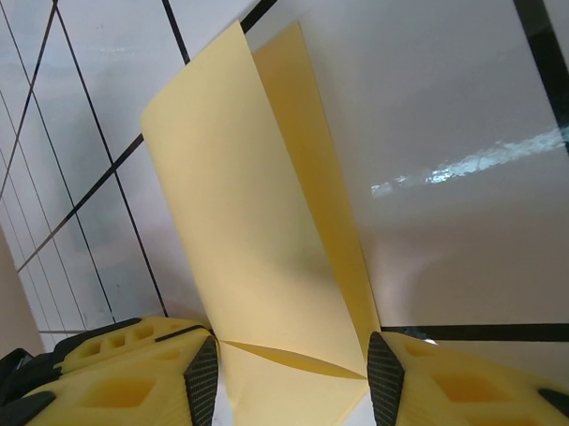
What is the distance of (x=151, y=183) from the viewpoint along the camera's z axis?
18.3 centimetres

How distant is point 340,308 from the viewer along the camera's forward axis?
10.7cm

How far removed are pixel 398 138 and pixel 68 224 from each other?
30.0 centimetres

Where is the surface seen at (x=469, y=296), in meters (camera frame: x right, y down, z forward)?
(0.043, 0.019, 0.085)

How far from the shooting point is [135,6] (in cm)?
15.3

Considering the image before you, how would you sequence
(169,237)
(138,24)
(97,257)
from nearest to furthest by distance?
1. (138,24)
2. (169,237)
3. (97,257)

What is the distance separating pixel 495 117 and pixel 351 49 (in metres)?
0.038

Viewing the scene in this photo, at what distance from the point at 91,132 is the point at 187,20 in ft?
0.400

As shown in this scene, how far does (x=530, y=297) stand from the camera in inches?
3.00

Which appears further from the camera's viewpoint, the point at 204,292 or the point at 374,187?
the point at 204,292

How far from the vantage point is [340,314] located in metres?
0.107

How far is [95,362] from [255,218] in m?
0.102

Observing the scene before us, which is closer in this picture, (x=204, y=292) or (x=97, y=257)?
(x=204, y=292)

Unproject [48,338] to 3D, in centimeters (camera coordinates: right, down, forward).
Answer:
(-34.6, 18.4, 53.5)

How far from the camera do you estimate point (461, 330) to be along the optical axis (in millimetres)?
88

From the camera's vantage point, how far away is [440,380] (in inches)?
2.65

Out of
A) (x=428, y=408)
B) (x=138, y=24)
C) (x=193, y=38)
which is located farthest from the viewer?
(x=138, y=24)

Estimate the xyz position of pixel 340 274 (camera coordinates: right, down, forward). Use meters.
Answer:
(0.016, 0.018, 0.105)

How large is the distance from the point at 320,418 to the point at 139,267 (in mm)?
141

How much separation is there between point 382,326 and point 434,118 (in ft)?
0.191

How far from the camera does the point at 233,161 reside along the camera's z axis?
4.84 inches

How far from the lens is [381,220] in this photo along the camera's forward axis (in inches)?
3.80

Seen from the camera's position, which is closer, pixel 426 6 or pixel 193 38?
pixel 426 6
